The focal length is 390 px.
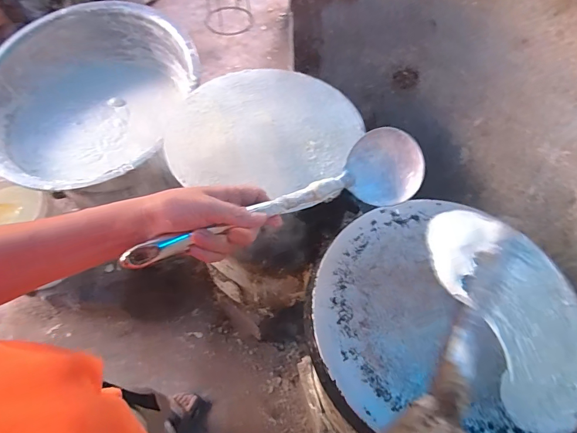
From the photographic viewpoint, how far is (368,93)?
1121 mm

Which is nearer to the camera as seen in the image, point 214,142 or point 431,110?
point 214,142

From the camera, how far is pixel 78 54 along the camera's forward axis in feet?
3.765

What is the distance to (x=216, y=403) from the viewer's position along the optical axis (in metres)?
1.269

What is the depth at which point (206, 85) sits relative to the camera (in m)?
0.817

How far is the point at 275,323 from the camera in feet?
4.607

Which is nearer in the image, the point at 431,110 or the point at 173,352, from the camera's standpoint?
the point at 431,110

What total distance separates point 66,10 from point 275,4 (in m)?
1.582

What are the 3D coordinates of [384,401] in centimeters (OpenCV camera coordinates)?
(12.1, 23.4, 48.8)

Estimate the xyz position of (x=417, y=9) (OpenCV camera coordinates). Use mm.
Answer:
(311, -501, 935)

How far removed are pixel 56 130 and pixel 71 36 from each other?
297 millimetres

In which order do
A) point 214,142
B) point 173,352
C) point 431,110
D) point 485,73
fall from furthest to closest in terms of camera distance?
point 173,352 > point 431,110 > point 485,73 > point 214,142

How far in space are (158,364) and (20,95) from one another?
3.014 feet

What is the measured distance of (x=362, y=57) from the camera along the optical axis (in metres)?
1.049

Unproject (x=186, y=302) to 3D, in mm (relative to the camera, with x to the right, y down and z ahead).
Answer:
(-371, 314, 1412)

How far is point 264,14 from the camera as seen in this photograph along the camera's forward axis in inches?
93.18

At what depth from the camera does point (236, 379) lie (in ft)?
4.288

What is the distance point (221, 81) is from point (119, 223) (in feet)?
1.811

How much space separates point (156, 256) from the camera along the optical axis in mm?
350

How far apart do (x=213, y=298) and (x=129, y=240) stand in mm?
1096

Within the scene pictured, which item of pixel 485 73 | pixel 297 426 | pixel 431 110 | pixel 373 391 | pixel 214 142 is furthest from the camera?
pixel 297 426

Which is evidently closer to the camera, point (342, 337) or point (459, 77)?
point (342, 337)

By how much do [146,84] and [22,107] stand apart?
33.5cm
